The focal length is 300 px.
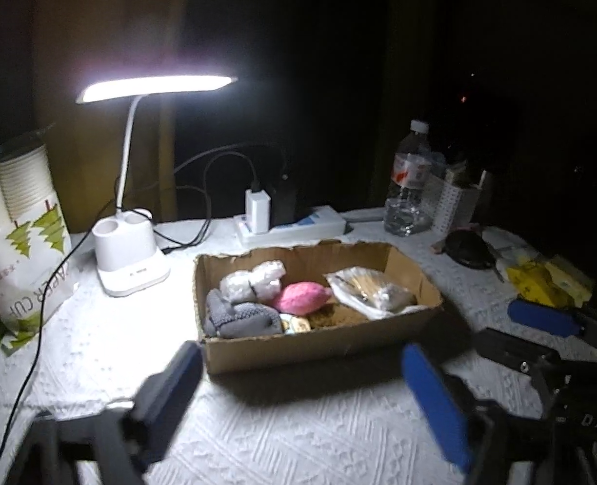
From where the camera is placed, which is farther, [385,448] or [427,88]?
[427,88]

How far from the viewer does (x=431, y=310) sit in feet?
0.970

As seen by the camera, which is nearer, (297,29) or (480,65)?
(297,29)

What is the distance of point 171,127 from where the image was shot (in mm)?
518

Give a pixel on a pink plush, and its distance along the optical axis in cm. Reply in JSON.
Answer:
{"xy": [302, 298], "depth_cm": 30.6}

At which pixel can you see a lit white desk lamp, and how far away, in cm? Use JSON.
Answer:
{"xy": [131, 265], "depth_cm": 37.9}

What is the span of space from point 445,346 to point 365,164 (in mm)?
819

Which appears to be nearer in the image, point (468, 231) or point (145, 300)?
point (145, 300)

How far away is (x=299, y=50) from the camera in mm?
657

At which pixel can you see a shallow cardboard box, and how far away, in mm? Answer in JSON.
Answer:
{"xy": [328, 348], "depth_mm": 280}

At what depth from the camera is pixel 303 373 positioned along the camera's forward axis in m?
0.287

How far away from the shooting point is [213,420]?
0.229 metres

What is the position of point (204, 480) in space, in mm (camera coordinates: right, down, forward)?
(-78, 191, 176)

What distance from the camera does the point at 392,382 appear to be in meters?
0.285

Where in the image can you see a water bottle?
(409, 182)

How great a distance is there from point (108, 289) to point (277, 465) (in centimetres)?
30.0

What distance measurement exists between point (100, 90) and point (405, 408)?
1.303 ft

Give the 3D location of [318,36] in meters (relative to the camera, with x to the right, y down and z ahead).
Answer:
(0.051, -0.558, 0.665)

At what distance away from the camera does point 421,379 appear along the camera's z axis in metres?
0.095

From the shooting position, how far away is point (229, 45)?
0.540 meters

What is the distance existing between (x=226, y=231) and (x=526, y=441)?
499 millimetres
